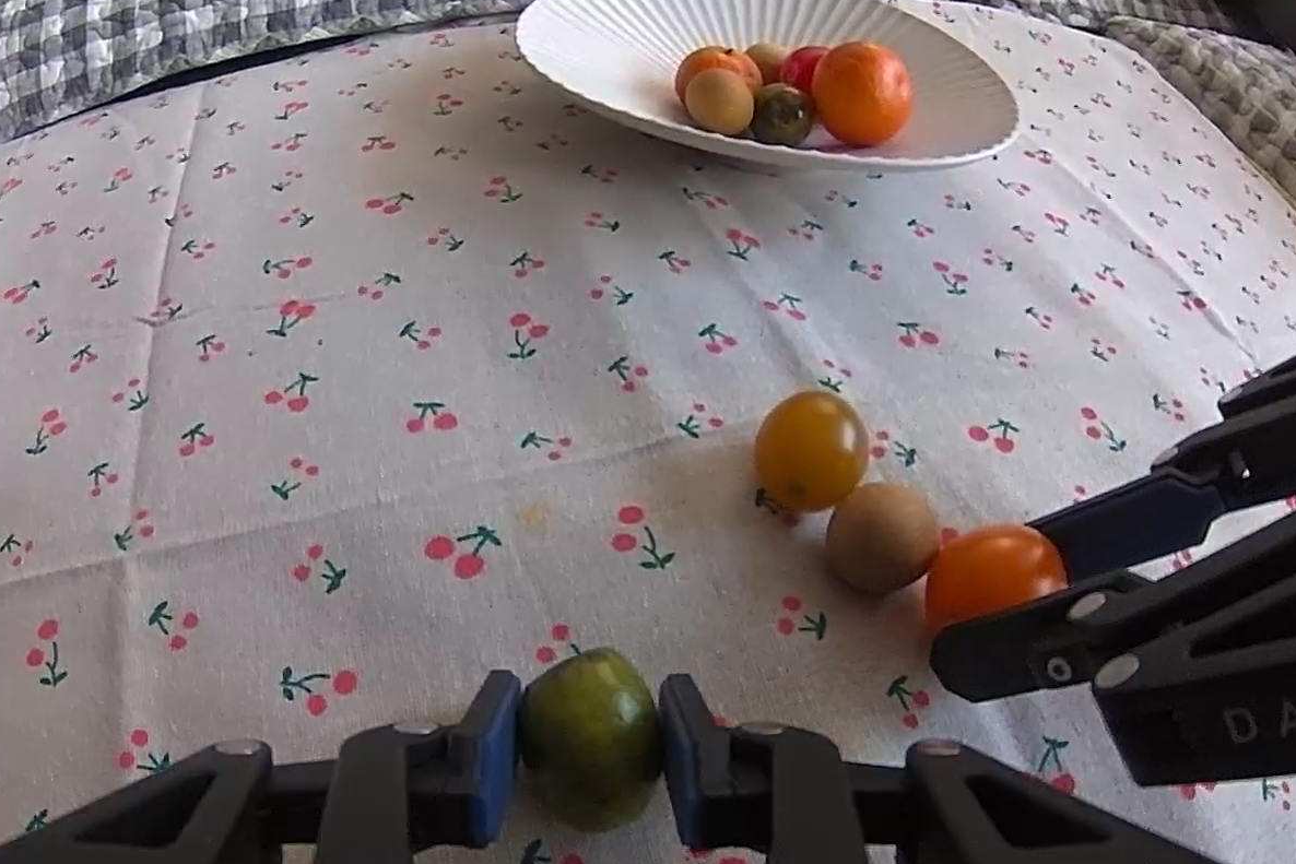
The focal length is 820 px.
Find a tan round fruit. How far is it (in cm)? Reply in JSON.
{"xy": [884, 531], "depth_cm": 17.5}
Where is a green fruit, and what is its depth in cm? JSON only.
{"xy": [587, 723], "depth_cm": 13.6}
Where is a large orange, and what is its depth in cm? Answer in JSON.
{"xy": [860, 78], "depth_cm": 26.5}
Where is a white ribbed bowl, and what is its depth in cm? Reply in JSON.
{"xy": [611, 38], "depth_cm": 32.5}
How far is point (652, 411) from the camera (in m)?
0.219
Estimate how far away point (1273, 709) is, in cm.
7.0
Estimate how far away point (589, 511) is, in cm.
20.0
